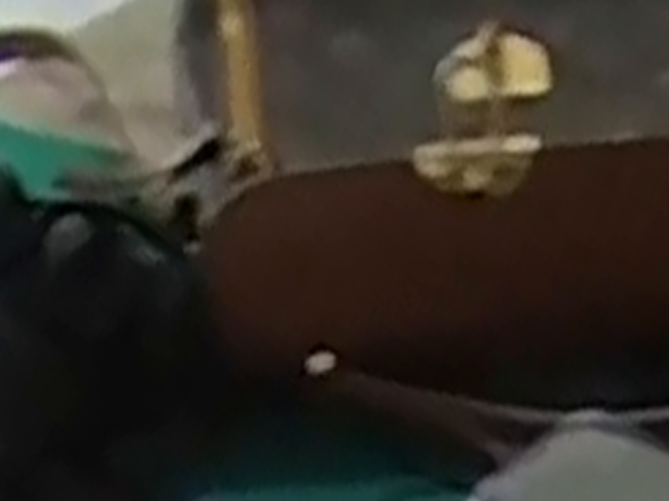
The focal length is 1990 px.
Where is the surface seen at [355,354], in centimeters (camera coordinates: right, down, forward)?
(0.6, 3.3, 62.6)

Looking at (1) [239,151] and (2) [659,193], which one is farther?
(1) [239,151]

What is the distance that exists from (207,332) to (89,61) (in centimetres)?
31.5

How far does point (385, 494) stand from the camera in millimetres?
606

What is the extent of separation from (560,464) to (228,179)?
184mm

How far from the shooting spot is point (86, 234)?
24.84 inches

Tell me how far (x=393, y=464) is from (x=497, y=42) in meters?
0.154

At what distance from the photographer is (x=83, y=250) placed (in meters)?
0.626

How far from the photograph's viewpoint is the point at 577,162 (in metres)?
0.576

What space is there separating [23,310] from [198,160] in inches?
3.98

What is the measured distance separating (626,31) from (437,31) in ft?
0.215

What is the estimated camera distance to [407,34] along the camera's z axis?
69.3 centimetres

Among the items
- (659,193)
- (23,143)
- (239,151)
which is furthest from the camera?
(23,143)

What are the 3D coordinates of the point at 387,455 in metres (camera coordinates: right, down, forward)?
(0.016, 0.062, 0.605)

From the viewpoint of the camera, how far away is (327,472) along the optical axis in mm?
617

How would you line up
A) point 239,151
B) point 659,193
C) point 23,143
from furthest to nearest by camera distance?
point 23,143
point 239,151
point 659,193

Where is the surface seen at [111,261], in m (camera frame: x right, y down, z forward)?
(-0.070, 0.003, 0.625)

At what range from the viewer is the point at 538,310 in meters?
0.615

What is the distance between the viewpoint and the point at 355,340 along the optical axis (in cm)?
62.3

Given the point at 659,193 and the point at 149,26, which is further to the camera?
the point at 149,26

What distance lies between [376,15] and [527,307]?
0.145 meters

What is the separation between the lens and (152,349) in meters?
0.621

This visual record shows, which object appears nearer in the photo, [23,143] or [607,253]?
[607,253]
